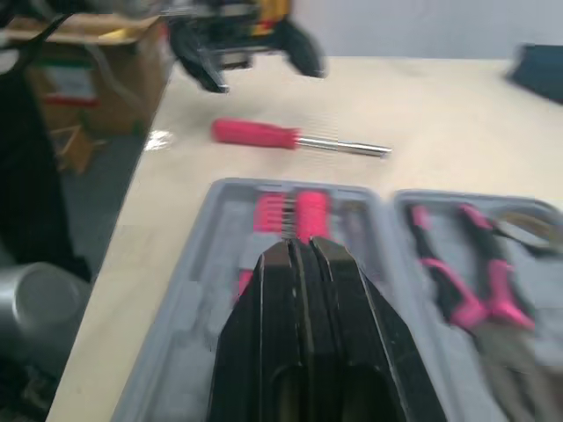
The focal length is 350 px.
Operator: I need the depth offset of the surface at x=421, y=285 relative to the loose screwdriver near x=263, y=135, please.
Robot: About -14.1 cm.
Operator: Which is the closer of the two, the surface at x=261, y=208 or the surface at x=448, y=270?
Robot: The surface at x=448, y=270.
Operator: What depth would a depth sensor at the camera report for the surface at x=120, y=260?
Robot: About 22.9 cm.
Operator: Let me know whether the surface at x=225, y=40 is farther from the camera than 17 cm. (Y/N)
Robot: Y.
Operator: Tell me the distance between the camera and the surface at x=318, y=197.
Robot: About 25.2 cm.
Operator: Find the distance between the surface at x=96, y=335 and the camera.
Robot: About 18.6 cm.
